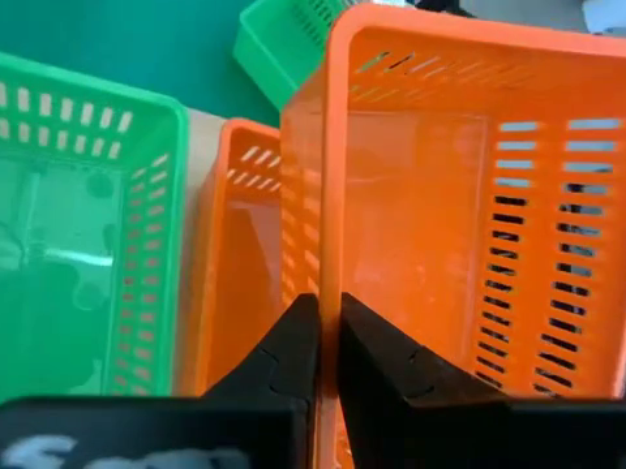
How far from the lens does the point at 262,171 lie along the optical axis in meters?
0.202

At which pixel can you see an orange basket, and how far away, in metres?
[475,196], 0.176 metres

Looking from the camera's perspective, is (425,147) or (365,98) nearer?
(365,98)

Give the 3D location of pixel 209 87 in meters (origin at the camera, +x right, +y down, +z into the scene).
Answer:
(-0.098, -0.139, 0.393)

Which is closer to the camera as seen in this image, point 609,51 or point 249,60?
point 609,51

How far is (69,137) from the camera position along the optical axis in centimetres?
16.7

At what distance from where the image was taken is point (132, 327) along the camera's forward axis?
6.65 inches

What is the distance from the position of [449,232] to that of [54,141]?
167 mm

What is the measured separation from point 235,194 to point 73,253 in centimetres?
7.9

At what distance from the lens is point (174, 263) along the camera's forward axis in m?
0.148

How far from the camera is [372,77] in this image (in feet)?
0.406

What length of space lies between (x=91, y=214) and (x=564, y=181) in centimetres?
19.2

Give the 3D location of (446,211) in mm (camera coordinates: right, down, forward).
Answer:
(53, -9, 173)

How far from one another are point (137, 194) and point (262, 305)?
87 millimetres

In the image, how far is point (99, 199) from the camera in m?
0.188

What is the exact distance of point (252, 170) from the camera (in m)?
0.198

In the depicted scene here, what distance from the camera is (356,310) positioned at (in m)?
0.093

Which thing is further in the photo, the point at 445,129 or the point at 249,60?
the point at 249,60
